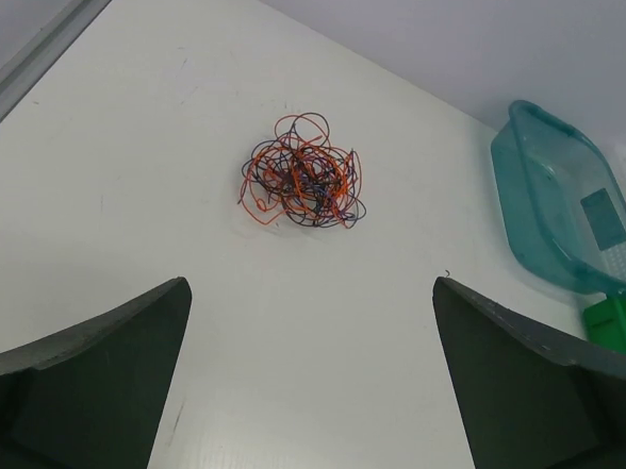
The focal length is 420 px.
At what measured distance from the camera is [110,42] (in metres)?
0.523

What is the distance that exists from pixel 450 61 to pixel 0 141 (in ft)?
2.228

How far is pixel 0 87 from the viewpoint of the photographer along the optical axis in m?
0.450

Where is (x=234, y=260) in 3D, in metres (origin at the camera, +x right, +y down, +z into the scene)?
(-0.086, 0.028, 0.441)

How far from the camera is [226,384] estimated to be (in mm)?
376

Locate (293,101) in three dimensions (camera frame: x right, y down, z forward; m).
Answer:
(-0.032, -0.193, 0.610)

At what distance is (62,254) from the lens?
36.8 centimetres

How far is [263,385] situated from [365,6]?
24.18 inches

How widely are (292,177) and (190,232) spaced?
143 millimetres

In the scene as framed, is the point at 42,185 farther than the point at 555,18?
No

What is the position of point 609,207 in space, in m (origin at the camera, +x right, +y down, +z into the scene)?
(0.540, -0.048, 0.762)

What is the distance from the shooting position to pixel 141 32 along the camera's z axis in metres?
0.554

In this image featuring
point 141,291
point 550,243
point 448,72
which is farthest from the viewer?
point 448,72

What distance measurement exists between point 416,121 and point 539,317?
367 mm

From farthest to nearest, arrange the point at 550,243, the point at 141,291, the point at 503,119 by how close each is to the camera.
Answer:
the point at 503,119 → the point at 550,243 → the point at 141,291

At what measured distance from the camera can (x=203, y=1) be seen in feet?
2.117

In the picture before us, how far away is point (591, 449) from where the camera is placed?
65 millimetres

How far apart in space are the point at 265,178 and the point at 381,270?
18.2 centimetres

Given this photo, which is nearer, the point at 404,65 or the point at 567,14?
the point at 567,14

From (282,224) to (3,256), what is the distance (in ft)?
0.880

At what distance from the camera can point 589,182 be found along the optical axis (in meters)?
0.811

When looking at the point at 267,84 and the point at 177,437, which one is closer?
the point at 177,437

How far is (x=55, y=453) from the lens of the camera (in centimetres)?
7.3
